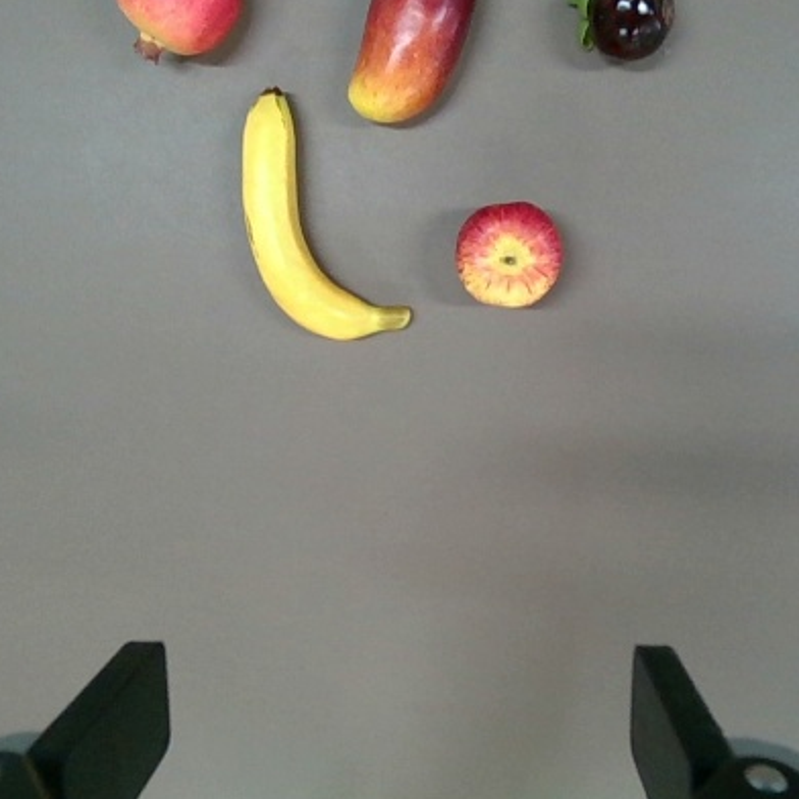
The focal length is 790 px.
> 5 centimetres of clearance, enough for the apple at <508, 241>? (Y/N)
N
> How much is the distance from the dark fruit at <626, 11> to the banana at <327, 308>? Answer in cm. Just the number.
28.5
